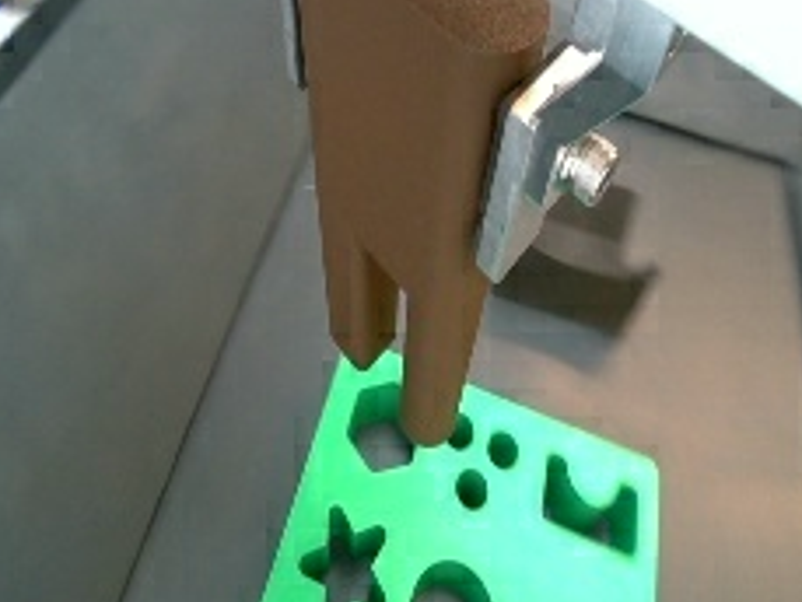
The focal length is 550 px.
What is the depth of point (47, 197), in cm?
37.1
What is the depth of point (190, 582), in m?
0.38
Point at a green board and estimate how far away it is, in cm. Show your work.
Position in the image: (523, 579)
Opposite edges: (288, 525), (656, 525)
Size in pixels = 656 - 288 = 368 px
Real size ≈ 24.0 cm
Depth = focal length · real size / size in pixels = 550 · 24.0 / 368 = 35.9 cm
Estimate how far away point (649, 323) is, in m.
0.49
